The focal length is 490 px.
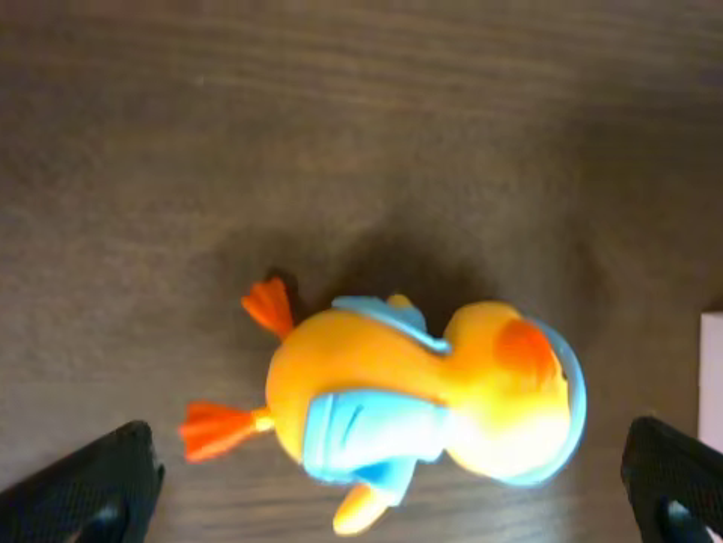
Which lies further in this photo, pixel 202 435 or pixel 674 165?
pixel 674 165

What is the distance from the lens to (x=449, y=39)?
0.616 feet

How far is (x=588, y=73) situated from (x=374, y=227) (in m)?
0.109

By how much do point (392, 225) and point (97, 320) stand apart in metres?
0.112

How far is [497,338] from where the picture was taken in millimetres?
145

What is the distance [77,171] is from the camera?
0.583 feet

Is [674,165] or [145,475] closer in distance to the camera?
[145,475]

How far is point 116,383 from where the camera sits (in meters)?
0.181

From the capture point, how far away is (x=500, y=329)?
0.147 metres

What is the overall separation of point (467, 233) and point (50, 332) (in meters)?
0.156

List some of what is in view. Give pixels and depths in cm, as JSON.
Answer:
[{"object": "yellow-and-blue plastic duck", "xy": [433, 398], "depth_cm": 14.1}]

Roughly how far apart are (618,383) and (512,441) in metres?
0.085

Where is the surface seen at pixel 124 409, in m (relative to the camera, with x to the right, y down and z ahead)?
(-0.085, 0.050, 0.181)

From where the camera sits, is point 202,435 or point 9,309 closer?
point 202,435

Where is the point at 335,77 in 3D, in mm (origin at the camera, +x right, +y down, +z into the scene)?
(-10, -73, 184)

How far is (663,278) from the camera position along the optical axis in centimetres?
19.8

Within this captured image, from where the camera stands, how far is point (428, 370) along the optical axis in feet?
0.471

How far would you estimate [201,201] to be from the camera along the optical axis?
18.2 centimetres
